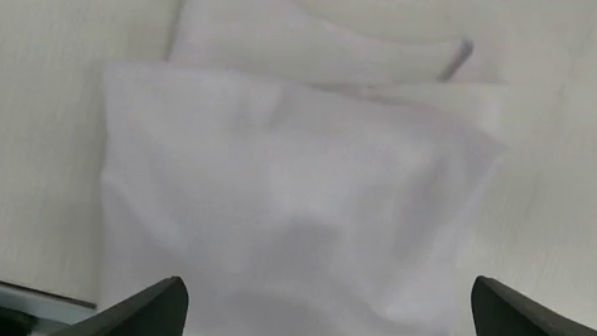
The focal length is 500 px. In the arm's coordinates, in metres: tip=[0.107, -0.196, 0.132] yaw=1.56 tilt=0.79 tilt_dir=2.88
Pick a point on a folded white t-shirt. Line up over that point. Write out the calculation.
Folded white t-shirt: pixel (292, 238)
Spot straight below the gripper: (267, 235)
Gap right in the image ≈ 0.014 m
Gap up in the image ≈ -0.002 m
Image right, in the arm's axes = (cos(yaw), sin(yaw)) = (cos(1.56), sin(1.56)) = (0.011, 1.000)
Image up, in the arm's axes = (-sin(yaw), cos(yaw)) = (-1.000, 0.011)
Move = gap right · image right + gap up · image up = 0.014 · (0.011, 1.000) + (-0.002) · (-1.000, 0.011) = (0.002, 0.014) m
New position = tip + move = (0.107, -0.196) + (0.002, 0.014) = (0.109, -0.182) m
Distance to move = √(0.002² + 0.014²) = 0.014 m
Lined up before the move (within 0.02 m)? 0.014 < 0.02, so yes
